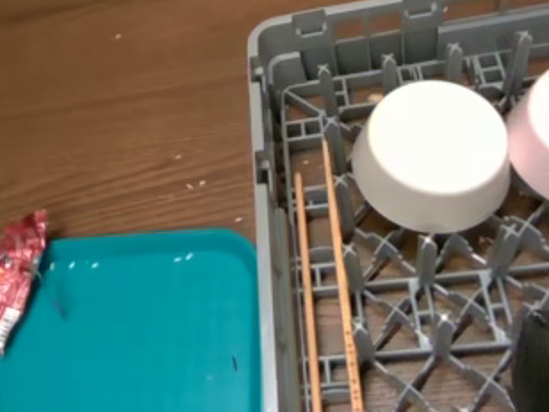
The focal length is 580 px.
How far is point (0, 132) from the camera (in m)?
0.664
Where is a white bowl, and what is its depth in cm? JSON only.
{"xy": [430, 148], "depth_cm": 40.9}
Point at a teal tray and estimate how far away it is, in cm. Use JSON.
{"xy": [129, 373], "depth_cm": 47.0}
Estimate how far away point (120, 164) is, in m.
0.594
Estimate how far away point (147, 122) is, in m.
0.618
